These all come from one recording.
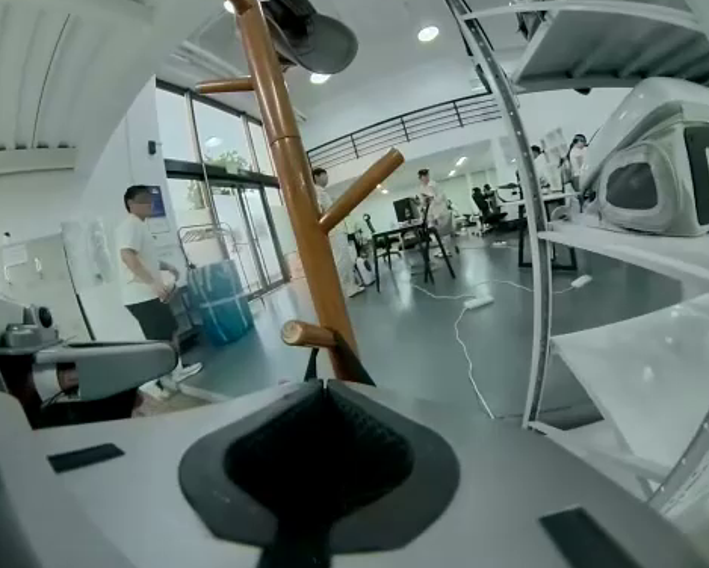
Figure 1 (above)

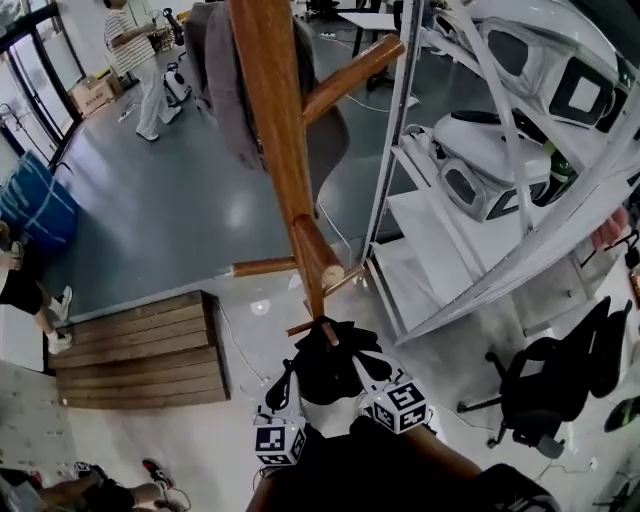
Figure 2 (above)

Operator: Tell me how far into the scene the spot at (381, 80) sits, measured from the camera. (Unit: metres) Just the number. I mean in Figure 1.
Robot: 4.47
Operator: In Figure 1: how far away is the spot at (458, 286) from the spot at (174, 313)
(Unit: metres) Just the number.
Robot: 3.44
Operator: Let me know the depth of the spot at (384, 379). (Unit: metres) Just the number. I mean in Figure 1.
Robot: 1.33
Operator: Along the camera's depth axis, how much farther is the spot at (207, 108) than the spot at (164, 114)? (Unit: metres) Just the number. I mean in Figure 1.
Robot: 0.88
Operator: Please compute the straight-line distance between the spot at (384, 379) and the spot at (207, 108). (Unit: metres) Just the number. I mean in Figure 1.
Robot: 5.61
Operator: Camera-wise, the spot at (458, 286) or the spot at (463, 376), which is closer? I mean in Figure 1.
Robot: spot at (463, 376)
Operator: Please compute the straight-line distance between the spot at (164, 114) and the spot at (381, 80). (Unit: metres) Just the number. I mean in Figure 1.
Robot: 4.92
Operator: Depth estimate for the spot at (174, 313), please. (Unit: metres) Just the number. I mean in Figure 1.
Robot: 2.38
